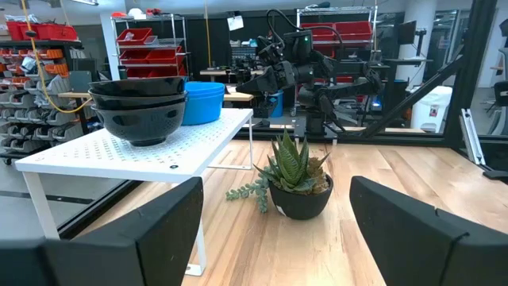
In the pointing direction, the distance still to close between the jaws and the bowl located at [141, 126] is 7.8 inches.
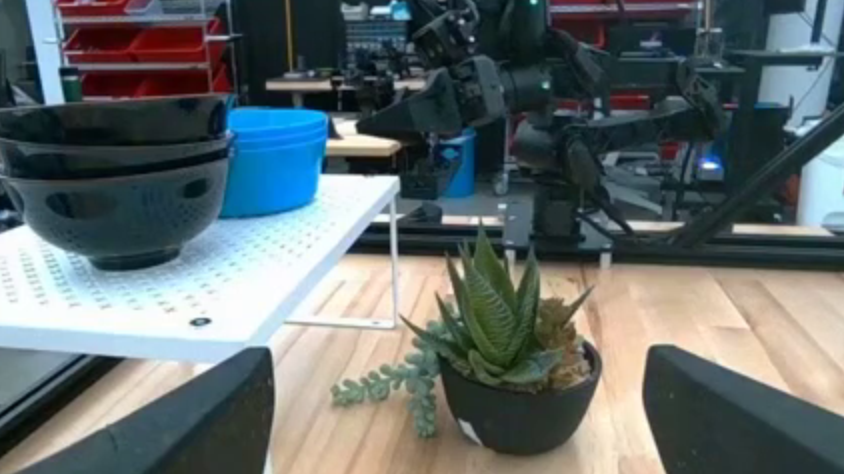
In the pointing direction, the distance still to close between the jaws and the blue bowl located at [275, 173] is 13.5 inches.
